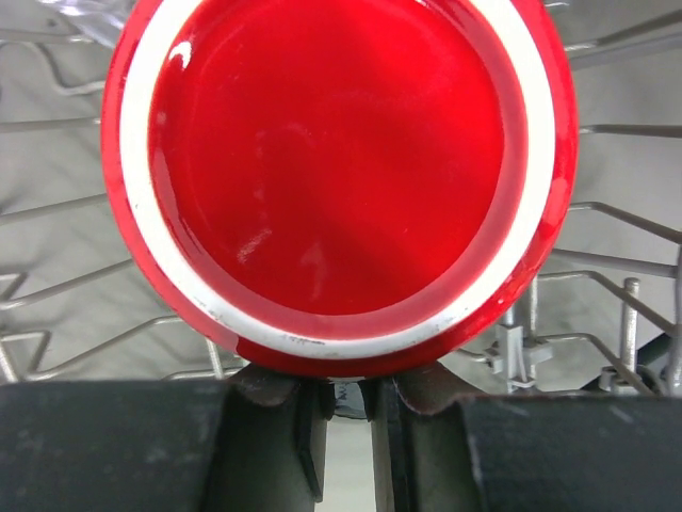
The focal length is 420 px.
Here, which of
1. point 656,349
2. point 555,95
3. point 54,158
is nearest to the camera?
point 555,95

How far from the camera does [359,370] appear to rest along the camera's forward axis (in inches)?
3.33

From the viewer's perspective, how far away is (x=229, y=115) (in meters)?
0.09

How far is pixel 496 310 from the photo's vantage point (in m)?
0.09

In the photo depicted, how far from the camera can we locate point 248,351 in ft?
0.28

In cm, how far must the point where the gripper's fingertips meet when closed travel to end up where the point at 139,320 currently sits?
10.5

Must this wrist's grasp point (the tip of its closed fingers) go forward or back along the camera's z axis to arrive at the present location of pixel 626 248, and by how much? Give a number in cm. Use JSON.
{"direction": "forward", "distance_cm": 2.2}

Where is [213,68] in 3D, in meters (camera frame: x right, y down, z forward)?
(-0.028, -0.039, 0.086)

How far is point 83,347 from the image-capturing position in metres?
0.20

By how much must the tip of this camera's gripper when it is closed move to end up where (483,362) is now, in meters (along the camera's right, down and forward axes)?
(0.059, 0.027, 0.032)

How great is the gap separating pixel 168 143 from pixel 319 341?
2.00 inches

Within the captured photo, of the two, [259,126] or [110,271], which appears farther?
[110,271]

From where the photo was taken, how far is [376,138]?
0.286 feet

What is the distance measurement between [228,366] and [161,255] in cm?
2.7

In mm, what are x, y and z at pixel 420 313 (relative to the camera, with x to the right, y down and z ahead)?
(15, 12, 86)

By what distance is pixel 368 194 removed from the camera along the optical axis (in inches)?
3.48

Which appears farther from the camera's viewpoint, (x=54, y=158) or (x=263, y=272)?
(x=54, y=158)

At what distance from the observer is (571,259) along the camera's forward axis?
0.569 ft

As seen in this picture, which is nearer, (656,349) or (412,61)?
(412,61)

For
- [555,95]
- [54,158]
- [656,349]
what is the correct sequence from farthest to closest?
[656,349]
[54,158]
[555,95]

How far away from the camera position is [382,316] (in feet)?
0.29

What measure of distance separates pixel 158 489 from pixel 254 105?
0.243 feet

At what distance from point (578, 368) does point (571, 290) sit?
0.04 metres

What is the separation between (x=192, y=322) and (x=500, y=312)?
0.06 metres

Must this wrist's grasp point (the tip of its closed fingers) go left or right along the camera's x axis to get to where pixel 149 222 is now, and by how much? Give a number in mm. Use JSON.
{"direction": "left", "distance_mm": 41}

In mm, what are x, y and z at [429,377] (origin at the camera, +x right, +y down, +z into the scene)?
(17, 24, 82)

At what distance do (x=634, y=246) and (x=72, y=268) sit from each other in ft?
0.79
